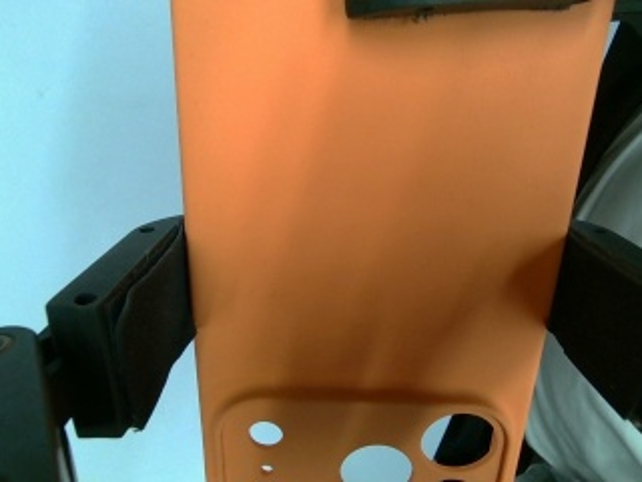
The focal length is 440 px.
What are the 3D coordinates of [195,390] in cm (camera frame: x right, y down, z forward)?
(-6.9, 8.3, 24.4)

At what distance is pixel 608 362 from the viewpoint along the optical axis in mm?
70

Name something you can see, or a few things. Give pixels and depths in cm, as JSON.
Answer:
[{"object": "case", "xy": [376, 201], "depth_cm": 7.8}]

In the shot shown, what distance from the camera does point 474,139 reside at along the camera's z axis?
0.073 meters

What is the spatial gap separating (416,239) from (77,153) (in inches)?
7.22

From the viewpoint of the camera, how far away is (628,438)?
24.9 cm

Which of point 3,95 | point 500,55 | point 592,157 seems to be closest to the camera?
point 500,55

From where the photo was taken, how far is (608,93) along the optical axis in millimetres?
314

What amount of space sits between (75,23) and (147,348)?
0.178 m

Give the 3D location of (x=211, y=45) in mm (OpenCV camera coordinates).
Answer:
(-18, -32, 71)

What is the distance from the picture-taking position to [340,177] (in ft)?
0.252

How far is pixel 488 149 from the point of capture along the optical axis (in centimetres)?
7.3

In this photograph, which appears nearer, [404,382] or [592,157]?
[404,382]

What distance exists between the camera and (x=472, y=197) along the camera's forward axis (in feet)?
0.251

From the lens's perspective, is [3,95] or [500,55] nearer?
[500,55]

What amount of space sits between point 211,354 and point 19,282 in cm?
17.4

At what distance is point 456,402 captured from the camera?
0.090m

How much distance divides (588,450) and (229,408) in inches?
11.35
